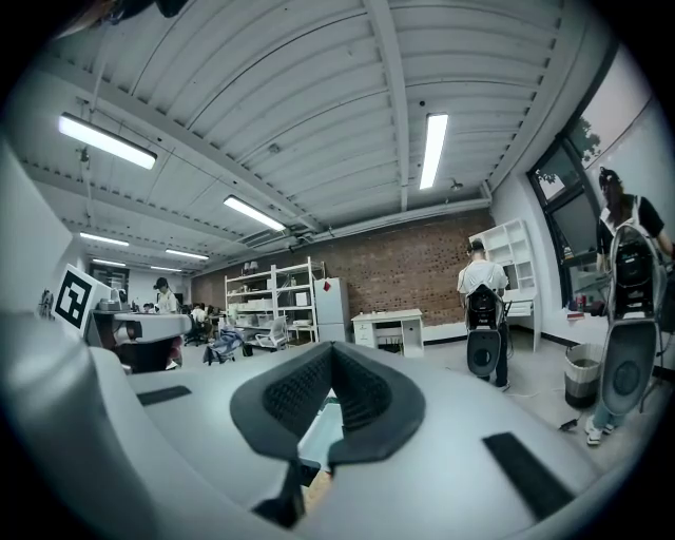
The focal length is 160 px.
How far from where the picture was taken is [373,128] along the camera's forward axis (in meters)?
1.46

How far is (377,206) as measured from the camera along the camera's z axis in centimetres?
320.5

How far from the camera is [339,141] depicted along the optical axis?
1.64 m

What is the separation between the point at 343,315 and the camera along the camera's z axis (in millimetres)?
2947

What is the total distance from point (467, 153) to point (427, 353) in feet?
11.01

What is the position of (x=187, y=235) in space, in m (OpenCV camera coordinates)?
(-3.807, -0.797, 3.242)

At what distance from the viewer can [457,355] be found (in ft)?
6.62

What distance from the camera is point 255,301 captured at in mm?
3742

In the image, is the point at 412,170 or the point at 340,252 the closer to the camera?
the point at 412,170

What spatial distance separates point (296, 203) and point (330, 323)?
2.37 m

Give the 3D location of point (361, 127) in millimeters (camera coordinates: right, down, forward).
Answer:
(299, -1558, 1443)

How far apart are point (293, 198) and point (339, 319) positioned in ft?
7.75

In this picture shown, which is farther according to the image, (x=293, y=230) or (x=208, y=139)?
(x=293, y=230)

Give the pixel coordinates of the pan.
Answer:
(322, 423)

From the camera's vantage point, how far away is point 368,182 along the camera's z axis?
8.091 ft

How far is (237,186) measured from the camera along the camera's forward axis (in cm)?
210.9

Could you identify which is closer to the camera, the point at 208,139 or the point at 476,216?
the point at 208,139

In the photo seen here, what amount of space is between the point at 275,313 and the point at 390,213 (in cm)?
355.8
